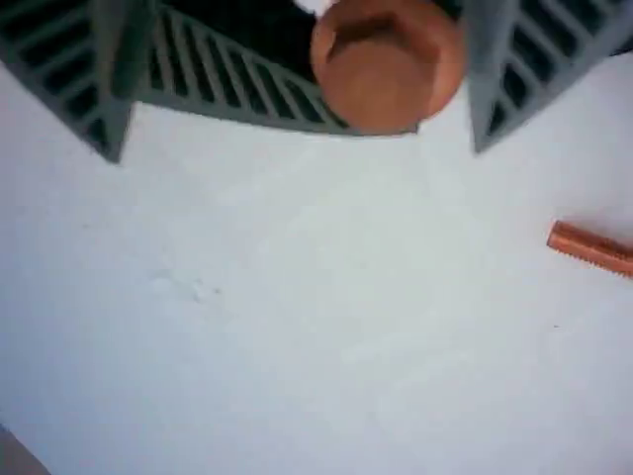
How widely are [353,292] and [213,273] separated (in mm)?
81

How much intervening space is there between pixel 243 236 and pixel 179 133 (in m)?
0.078

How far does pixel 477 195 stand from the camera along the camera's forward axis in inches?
9.69

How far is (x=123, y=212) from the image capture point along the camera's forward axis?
0.811 ft

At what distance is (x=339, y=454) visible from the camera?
0.730ft

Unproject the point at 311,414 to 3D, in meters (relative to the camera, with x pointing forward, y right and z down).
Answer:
(0.227, 0.003, 0.092)

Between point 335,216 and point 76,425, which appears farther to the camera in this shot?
point 335,216

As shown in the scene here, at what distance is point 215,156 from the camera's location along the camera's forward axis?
27.7 cm

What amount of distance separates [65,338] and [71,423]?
38 mm

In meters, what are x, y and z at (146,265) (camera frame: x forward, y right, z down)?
(0.238, -0.084, 0.018)

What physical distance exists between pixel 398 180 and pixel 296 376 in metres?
0.126

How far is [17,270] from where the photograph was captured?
0.220m

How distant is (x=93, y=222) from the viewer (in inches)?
9.47

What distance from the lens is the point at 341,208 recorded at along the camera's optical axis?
11.12 inches

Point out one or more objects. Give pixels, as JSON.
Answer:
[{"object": "copper bolt", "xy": [387, 58]}]

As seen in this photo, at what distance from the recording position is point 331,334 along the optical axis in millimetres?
248

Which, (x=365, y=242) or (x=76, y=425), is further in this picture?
(x=365, y=242)
